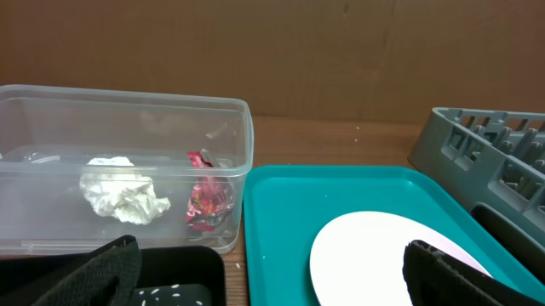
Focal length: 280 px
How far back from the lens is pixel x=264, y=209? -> 35.8 cm
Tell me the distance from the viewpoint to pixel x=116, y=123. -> 38.9 cm
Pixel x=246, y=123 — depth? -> 33.1 cm
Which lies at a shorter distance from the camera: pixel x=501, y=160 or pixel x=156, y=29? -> Pixel x=501, y=160
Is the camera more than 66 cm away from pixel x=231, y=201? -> No
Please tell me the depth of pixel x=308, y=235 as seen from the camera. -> 32.7 cm
